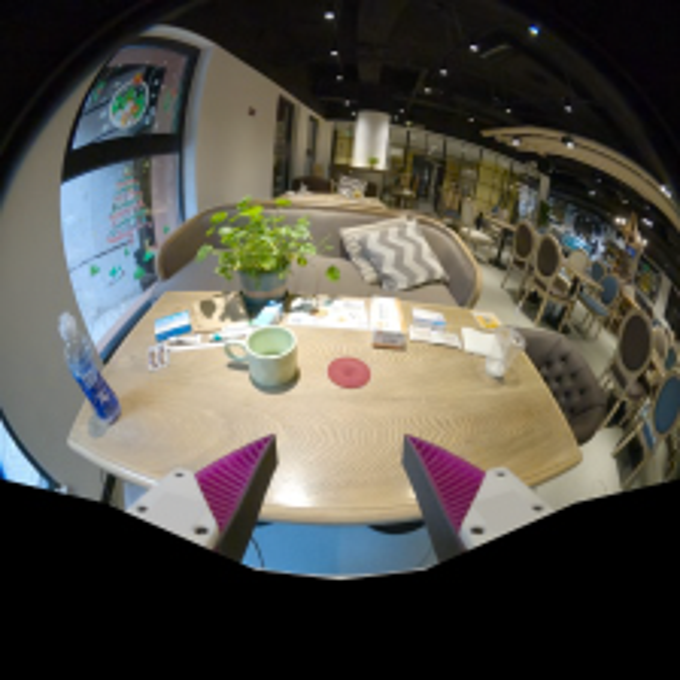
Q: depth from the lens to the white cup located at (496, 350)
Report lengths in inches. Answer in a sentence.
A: The z-distance from the camera to the white cup located at (496, 350) is 22.1 in.
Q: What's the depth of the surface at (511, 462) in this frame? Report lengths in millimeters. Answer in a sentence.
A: The distance between the lens and the surface at (511, 462) is 382 mm.
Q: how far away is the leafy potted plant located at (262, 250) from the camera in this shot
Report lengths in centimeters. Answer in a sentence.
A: Seen from the camera, the leafy potted plant located at (262, 250) lies at a depth of 59.6 cm.
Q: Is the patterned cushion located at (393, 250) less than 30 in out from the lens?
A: nope
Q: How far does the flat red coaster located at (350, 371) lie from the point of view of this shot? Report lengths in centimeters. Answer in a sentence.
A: From where the picture was taken, the flat red coaster located at (350, 371) is about 55.7 cm away.
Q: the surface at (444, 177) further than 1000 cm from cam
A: nope
